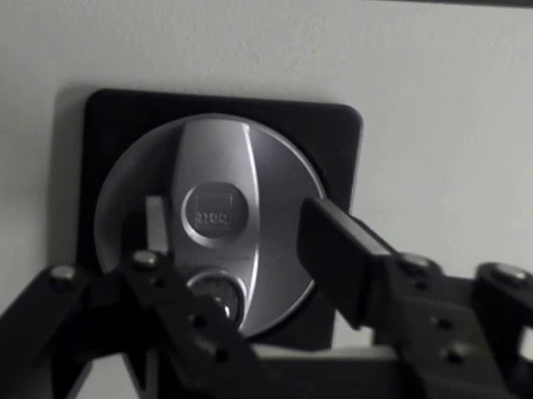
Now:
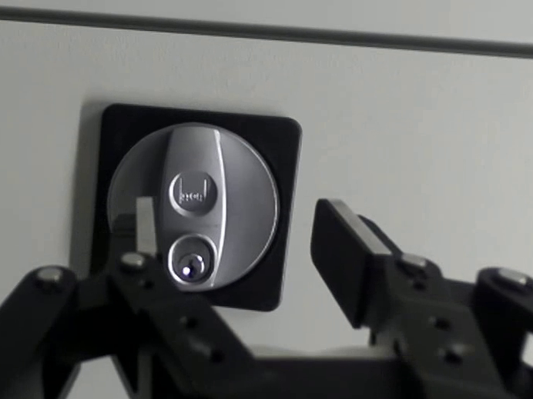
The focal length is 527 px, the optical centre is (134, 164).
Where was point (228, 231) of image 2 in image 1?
[262, 261]
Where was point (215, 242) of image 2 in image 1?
[244, 280]
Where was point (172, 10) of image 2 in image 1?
out of view
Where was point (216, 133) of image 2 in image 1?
[245, 128]
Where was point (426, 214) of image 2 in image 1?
[529, 233]
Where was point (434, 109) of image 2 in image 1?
out of view
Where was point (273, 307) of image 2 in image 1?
hidden
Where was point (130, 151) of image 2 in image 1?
[125, 155]
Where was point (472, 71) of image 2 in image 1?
out of view
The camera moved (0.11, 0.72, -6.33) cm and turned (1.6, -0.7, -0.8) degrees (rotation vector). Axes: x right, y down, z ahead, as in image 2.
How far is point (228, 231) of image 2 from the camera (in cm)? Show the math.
Match in image 1: (262, 261)
Lens distortion: small
With the camera's turn undone = (262, 261) rotated by (-1.6, 0.7, 0.8) degrees = (268, 278)
Shift in y = 278 − 231 = 47 px
Pixels from centre = 278 − 164 = 114 px
Depth = (focal length × move down − pixels from centre × move ahead) / shift = (527 × 0.72 − 114 × (-6.33)) / 47 = (379.44 − (-721.62)) / 47 = 1101.06 / 47 = 23.4 cm
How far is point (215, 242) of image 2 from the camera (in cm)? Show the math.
Match in image 1: (244, 280)
Lens distortion: small
With the camera's turn undone = (244, 280) rotated by (-1.6, 0.7, 0.8) degrees = (250, 297)
Shift in y = 297 − 242 = 55 px
Pixels from centre = 297 − 164 = 133 px
Depth = (focal length × move down − pixels from centre × move ahead) / shift = (527 × 0.72 − 133 × (-6.33)) / 55 = (379.44 − (-841.89)) / 55 = 1221.33 / 55 = 22.2 cm
